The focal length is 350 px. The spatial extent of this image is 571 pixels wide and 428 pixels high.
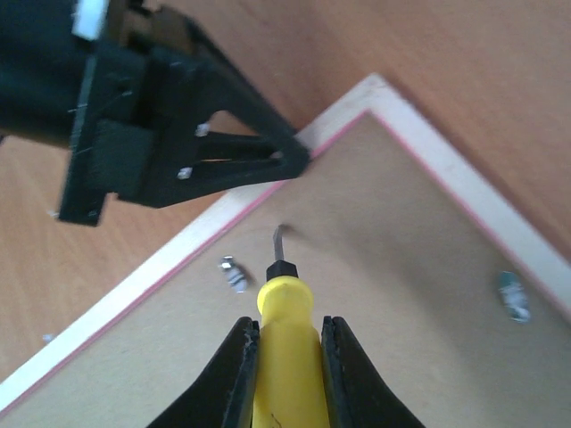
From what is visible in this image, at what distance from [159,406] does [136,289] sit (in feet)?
0.221

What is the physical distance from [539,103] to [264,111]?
0.143m

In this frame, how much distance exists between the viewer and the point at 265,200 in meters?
0.196

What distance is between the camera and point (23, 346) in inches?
8.84

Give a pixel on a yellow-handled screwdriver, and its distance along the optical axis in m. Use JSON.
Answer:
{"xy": [285, 357], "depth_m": 0.072}

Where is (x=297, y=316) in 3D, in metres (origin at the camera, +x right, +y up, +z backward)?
(0.004, -0.030, -0.100)

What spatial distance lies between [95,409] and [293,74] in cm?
23.3

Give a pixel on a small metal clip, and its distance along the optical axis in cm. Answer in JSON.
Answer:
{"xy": [234, 275], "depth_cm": 19.2}

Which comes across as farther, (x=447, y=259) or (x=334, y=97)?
(x=334, y=97)

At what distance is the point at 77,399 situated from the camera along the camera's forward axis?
208 millimetres

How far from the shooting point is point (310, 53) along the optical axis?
211mm

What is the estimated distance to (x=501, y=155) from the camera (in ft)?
0.580

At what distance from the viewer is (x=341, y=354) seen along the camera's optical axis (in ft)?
0.219

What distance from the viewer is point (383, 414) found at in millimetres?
51

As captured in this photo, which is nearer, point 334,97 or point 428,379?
point 428,379

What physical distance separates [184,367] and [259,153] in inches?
4.97

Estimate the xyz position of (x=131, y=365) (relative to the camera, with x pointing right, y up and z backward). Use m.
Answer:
(-0.090, -0.090, -0.204)

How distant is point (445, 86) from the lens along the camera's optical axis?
7.44 inches

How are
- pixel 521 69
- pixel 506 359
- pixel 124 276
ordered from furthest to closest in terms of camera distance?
pixel 124 276
pixel 521 69
pixel 506 359
